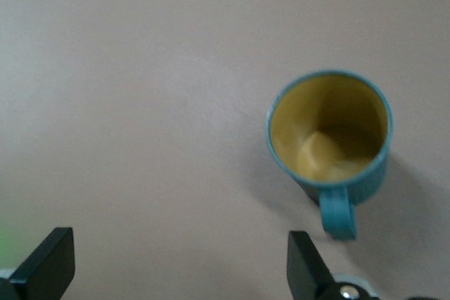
### What left-right shift would put the TCP in line with the handle @ 337,216?
9.4 cm to the right.

### For a student exercise: find the displacement, in the gripper frame, from the fingertips to the cup @ 329,122.
12.2 cm to the right, 3.9 cm up, 16.6 cm forward.

### Ignoring left-right and up-down, how far ahead of the fingers along the gripper's axis is the handle @ 337,216?
6.4 cm.

